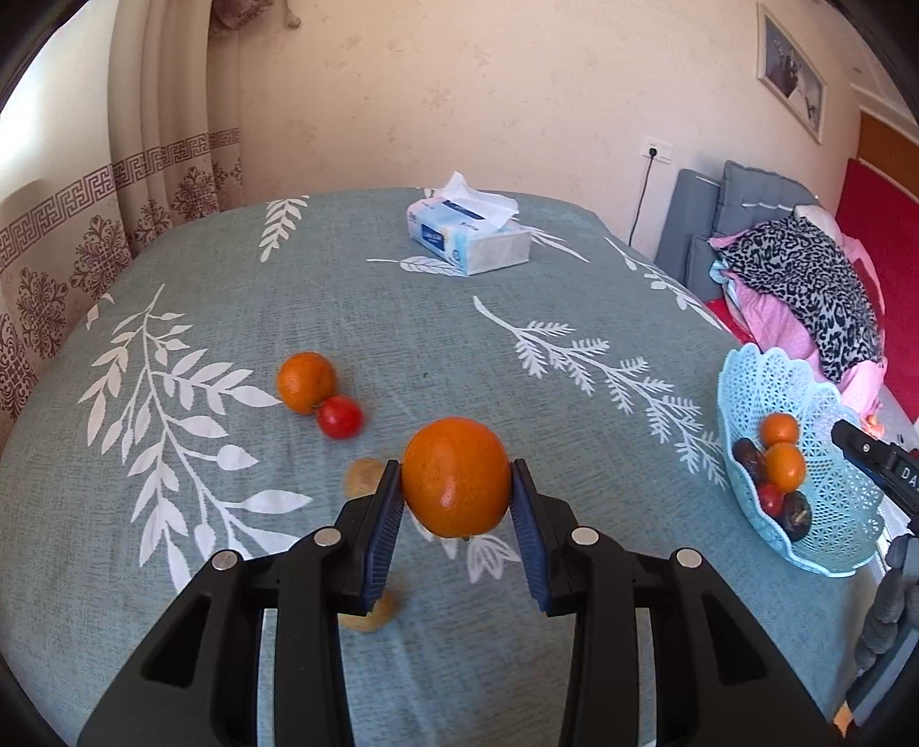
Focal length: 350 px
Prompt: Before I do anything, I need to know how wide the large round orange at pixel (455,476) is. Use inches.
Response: 1.4

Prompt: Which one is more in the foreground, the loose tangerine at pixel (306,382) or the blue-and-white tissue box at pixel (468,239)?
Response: loose tangerine

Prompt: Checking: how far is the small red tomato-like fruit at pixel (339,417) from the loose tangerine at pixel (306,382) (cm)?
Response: 2.9

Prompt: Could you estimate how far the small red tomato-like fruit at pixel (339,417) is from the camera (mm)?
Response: 193

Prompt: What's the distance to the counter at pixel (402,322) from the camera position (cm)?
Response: 28.6

